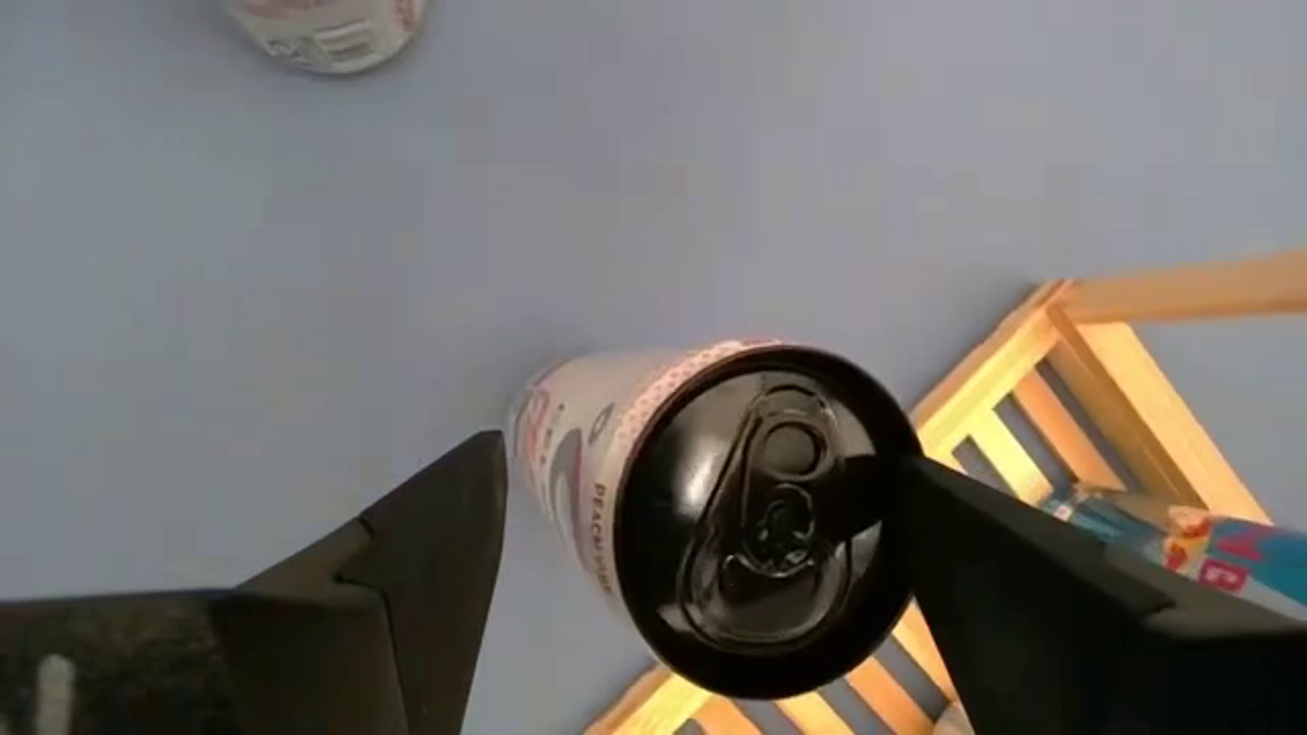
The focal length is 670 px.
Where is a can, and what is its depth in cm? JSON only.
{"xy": [697, 456], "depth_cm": 10.4}
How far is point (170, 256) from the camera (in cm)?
24.2
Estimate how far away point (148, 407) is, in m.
0.238
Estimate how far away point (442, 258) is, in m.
0.259
